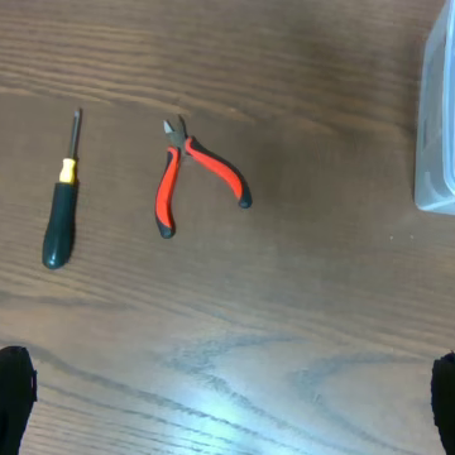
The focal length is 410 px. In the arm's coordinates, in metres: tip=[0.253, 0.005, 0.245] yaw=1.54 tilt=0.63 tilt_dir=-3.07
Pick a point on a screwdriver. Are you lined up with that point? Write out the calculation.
Screwdriver: at (58, 240)
Where the gripper would land if it went straight down: (254, 318)
Offset right in the image: about -0.170 m
Offset up in the image: about 0.065 m
Image right, in the arm's axes = (cos(yaw), sin(yaw)) = (cos(1.54), sin(1.54)) = (0.031, 1.000)
Image up, in the arm's axes = (-sin(yaw), cos(yaw)) = (-1.000, 0.031)
Move = offset right * image right + offset up * image up = -0.170 * (0.031, 1.000) + 0.065 * (-1.000, 0.031) = (-0.070, -0.168) m
Goal = tip + move = (0.253, 0.005) + (-0.070, -0.168) = (0.183, -0.163) m
Length of the move = sqrt((-0.070)^2 + (-0.168)^2) = 0.182 m
Lined up (within 0.02 m)? 0.182 >= 0.02, so no
